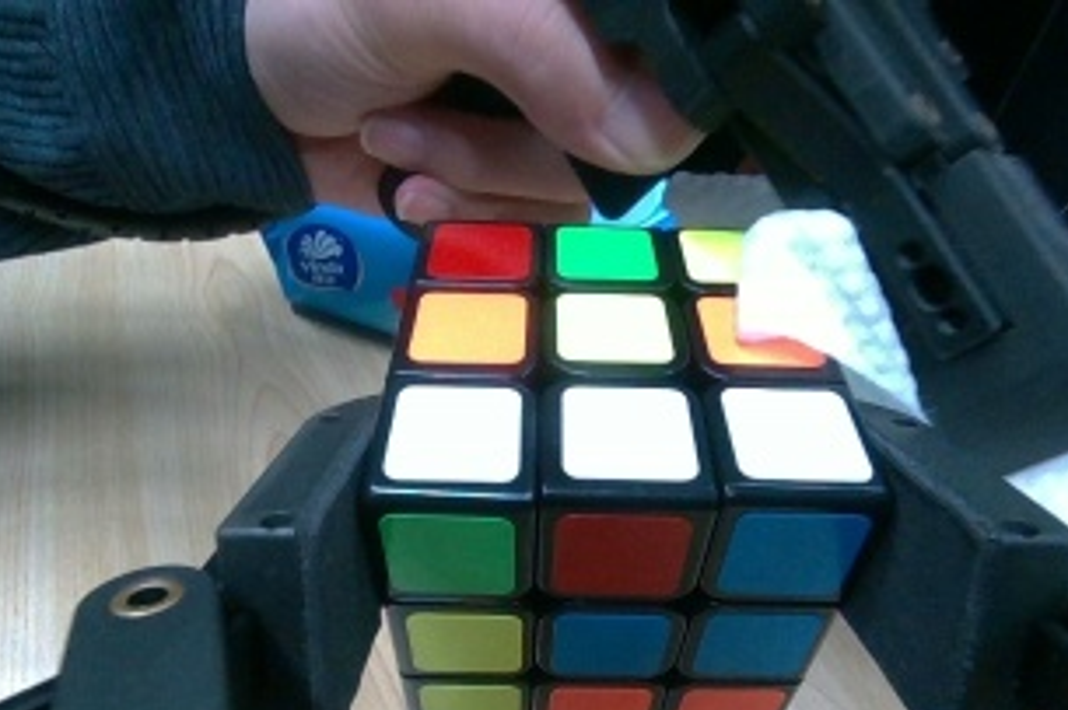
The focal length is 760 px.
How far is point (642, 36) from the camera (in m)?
0.103
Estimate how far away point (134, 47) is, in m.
0.155
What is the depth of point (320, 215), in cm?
28.7
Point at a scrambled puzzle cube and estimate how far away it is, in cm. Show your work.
Pixel: (628, 494)
Edge pixels: (369, 474), (884, 487)
Apparent size = sqrt((884 - 369)^2 + (487 - 474)^2) = 515 px
Real size ≈ 5.4 cm
Distance = focal length * real size / apparent size = 760 * 5.4 / 515 = 8.0 cm
